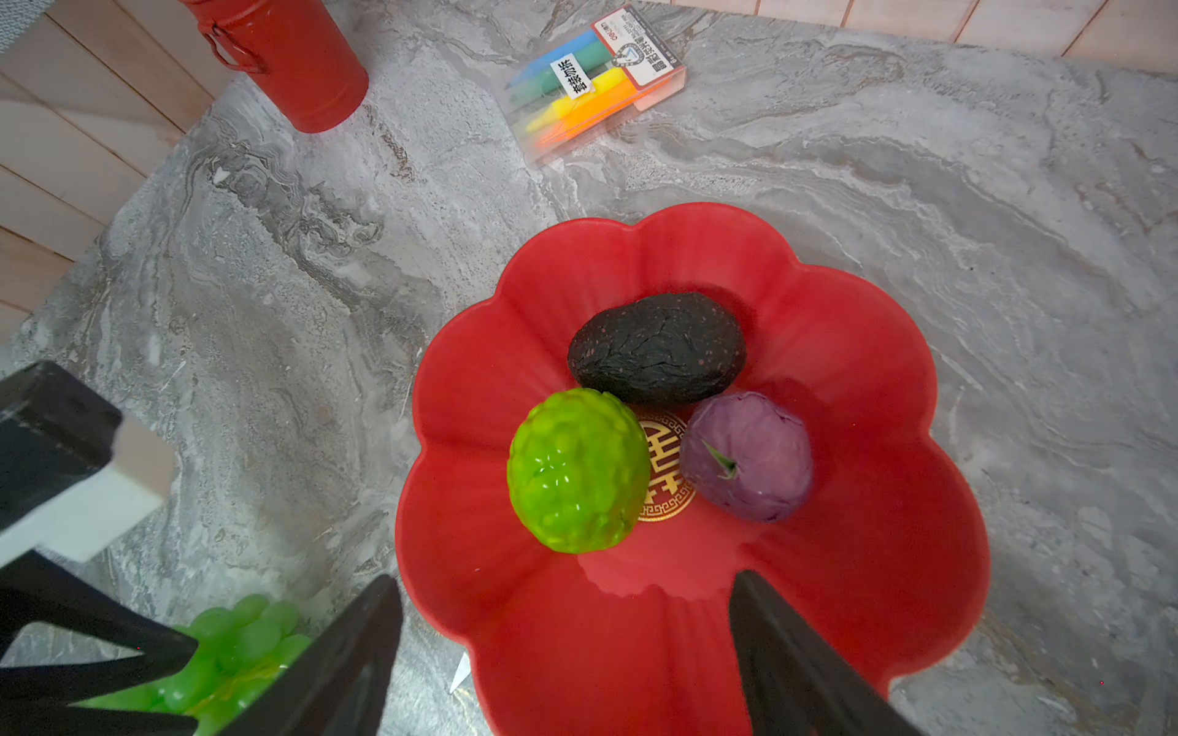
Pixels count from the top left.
Taking its longest dimension, the avocado measures about 3.5 inches.
The breadth of the bumpy lime-green fruit located at [578, 466] is about 2.6 inches.
Comparing the gold emblem with the small purple fruit located at [746, 443], the object at greater depth is the gold emblem.
The estimated distance from the bumpy lime-green fruit located at [578, 466] to the gold emblem located at [669, 492] is 3.2 inches.
Along the camera's viewing axis, the bumpy lime-green fruit located at [578, 466] is 6.9 inches out.
